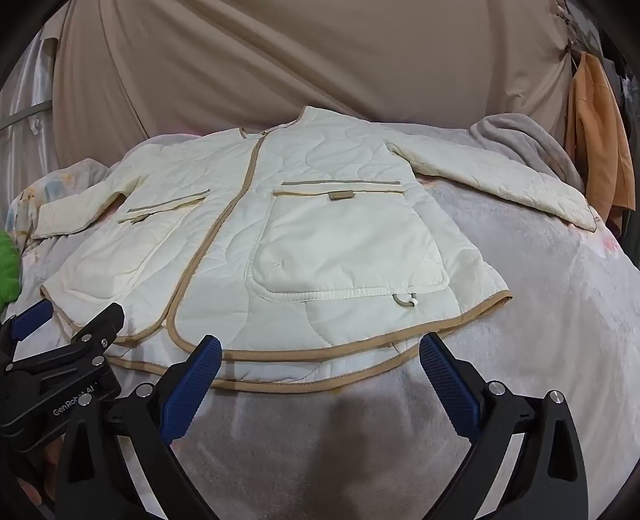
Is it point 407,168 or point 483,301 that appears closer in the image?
point 483,301

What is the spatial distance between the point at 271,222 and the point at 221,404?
0.157 meters

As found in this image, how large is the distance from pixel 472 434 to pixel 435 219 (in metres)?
0.197

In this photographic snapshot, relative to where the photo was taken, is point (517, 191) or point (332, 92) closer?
point (517, 191)

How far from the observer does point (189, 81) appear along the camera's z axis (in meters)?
0.411

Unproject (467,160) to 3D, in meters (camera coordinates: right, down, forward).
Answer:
(0.258, -0.194, 0.347)

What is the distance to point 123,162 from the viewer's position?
16.42 inches

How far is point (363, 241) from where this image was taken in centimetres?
18.6

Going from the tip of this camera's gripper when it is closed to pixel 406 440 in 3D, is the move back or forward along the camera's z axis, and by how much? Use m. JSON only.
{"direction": "back", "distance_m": 0.031}

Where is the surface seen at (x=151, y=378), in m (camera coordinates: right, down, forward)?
(-0.111, 0.070, 0.122)

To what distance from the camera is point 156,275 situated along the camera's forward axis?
177 millimetres

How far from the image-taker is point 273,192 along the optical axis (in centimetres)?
29.0

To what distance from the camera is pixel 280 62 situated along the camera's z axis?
0.406 metres

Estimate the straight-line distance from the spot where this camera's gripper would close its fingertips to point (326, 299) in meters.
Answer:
0.028

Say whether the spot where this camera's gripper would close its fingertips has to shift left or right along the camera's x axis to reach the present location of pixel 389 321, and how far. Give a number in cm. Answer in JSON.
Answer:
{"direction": "right", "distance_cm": 3.9}

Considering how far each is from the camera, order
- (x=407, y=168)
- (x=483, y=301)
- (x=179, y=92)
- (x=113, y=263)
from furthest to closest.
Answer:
(x=179, y=92)
(x=407, y=168)
(x=113, y=263)
(x=483, y=301)

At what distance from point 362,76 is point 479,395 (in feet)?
2.009

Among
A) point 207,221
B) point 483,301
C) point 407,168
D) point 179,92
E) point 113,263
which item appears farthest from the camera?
point 179,92

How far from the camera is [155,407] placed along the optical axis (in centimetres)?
5.8

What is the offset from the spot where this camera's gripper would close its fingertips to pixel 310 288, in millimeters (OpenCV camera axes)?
(-8, -25, 24)

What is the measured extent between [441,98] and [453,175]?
34.3 centimetres

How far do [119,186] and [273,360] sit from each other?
1.563ft

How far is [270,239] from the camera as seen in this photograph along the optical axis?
0.636 ft

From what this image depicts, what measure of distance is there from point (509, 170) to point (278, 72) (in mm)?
531

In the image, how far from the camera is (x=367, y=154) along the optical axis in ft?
1.116

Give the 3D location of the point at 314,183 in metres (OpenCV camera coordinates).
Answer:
(-0.008, -0.108, 0.293)

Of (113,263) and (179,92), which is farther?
(179,92)
